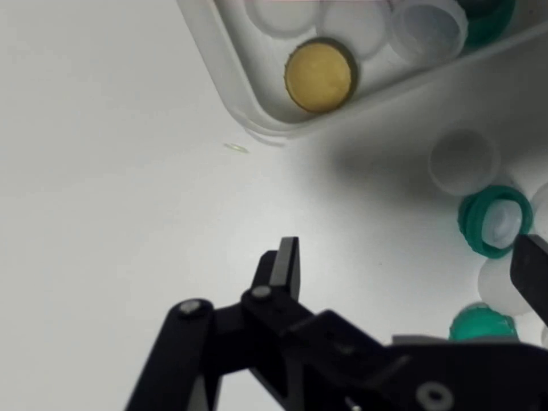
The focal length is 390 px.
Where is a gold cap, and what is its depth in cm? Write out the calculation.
Position in the image: (317, 77)
Opposite edges: (293, 101), (348, 49)
Size in pixels = sqrt((348 - 293)^2 + (101 - 49)^2) = 76 px
Real size: about 3.9 cm
Distance from the camera = focal length * real size / size in pixels = 390 * 3.9 / 76 = 20.0 cm
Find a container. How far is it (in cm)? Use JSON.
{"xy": [221, 59], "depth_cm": 20.7}
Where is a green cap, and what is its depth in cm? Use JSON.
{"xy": [475, 223], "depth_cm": 21.3}
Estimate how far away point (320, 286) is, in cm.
24.8
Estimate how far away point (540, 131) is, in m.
0.22
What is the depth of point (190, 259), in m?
0.25
